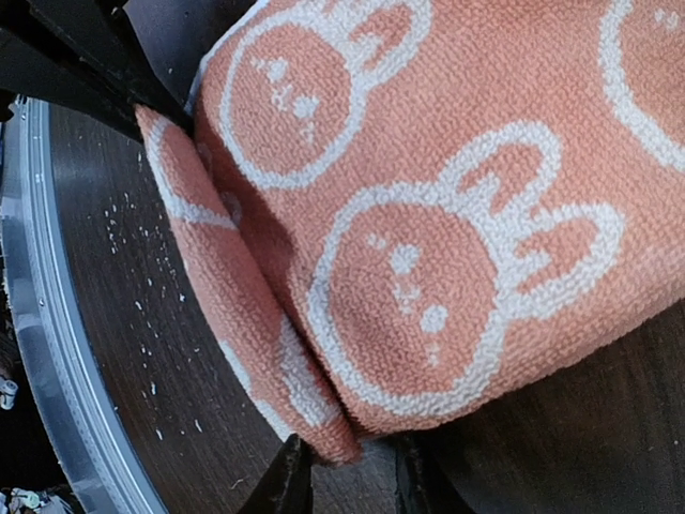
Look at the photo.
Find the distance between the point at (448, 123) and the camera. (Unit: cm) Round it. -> That's 7 cm.
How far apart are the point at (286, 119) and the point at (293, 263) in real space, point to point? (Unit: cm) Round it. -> Looks like 4 cm.
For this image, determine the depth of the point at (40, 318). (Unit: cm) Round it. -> It's 32 cm away.
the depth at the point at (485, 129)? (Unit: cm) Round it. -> About 6 cm.
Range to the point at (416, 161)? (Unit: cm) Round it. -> Roughly 7 cm.
